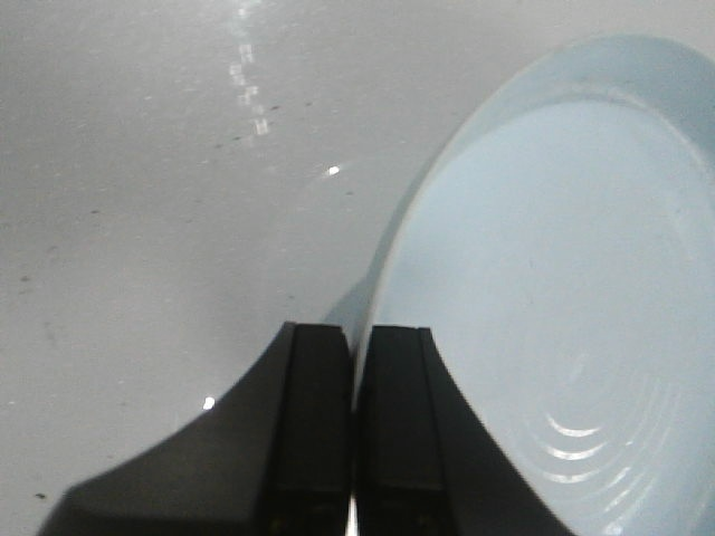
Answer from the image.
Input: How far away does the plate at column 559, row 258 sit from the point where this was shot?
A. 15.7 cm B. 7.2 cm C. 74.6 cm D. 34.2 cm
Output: A
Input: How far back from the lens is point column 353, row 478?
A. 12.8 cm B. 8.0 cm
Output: B
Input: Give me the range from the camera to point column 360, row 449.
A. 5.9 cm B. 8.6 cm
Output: B
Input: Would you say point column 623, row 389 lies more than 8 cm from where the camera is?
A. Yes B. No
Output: A
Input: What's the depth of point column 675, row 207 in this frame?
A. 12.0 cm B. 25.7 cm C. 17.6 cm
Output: C
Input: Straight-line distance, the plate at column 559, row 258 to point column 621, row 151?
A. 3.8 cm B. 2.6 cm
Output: A
